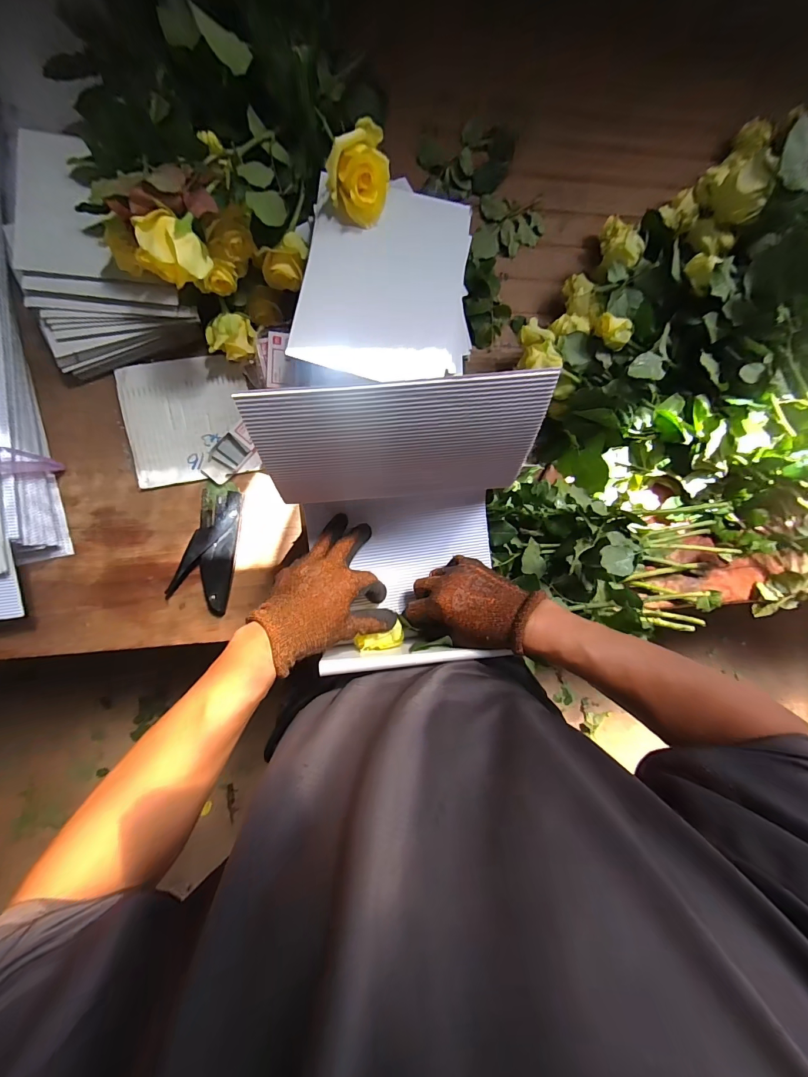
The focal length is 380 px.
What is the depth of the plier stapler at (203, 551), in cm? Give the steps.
Edges: (208, 484), (168, 600)
Real span ≈ 16.0 cm
Span in the image = √((208 − 168)² + (600 − 484)²) = 123 px
Distance = focal length × real span ÷ span in the image = 380 × 16.0 ÷ 123 = 49.4 cm
